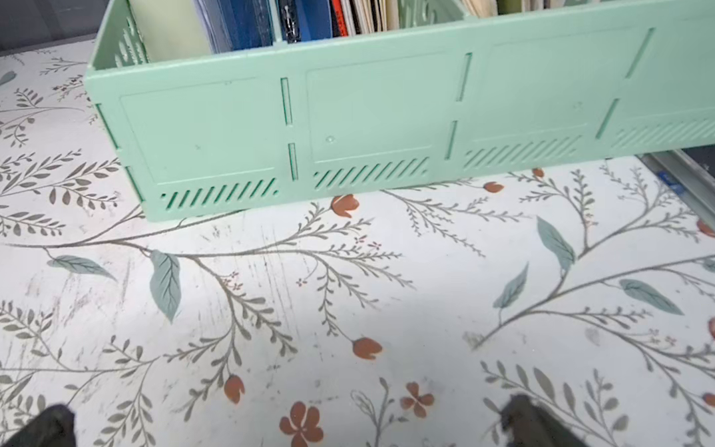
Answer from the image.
Q1. Give me the depth of the spot at pixel x=319, y=372. Use cm.
A1. About 19.9 cm

Q2. Of the spot at pixel x=416, y=316 and the spot at pixel x=293, y=431, which has the smaller depth?
A2. The spot at pixel x=293, y=431

Q3. what is distance of the spot at pixel x=182, y=191 to the camera
Use cm.
A3. About 23.3 cm

